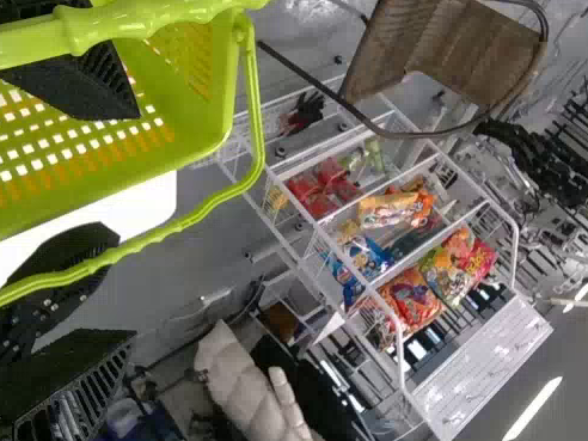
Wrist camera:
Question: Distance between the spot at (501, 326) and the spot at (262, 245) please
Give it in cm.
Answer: 177.5 cm.

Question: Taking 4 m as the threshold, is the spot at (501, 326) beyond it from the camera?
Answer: No.

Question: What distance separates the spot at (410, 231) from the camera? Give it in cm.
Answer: 200.3 cm.

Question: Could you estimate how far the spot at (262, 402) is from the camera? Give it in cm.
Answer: 313.2 cm.

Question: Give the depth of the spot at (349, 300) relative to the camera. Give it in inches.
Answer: 65.6 in.

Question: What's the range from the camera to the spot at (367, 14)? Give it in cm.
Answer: 204.5 cm.

